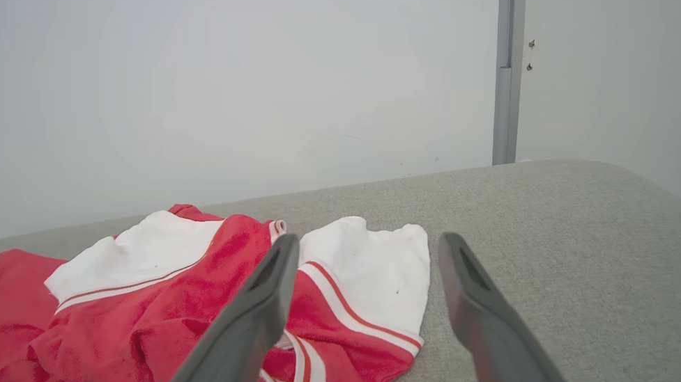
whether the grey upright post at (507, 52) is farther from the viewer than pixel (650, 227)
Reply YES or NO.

YES.

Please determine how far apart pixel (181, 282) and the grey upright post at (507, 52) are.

It's about 23.8 inches.

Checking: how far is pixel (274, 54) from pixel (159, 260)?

About 13.7 inches, straight-line.

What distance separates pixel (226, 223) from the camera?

Pixel (226, 223) sits about 12.0 inches away.

